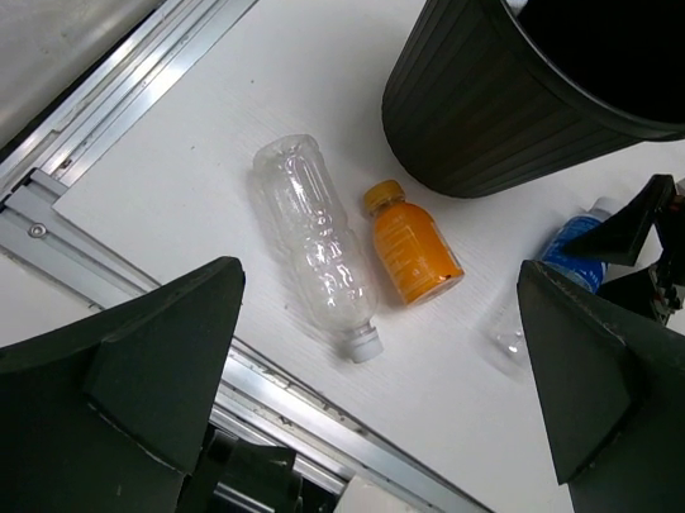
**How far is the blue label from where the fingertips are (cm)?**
Around 41.4 centimeters to the blue label.

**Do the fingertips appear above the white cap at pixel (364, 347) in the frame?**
Yes.

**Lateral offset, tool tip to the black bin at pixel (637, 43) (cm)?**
Probably 21.4 centimeters right.

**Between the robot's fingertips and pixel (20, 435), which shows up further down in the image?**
In the image, pixel (20, 435) appears further down.

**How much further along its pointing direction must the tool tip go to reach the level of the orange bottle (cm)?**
16.6 centimeters more.

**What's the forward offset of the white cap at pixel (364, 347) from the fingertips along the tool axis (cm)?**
The white cap at pixel (364, 347): 10.3 centimeters.

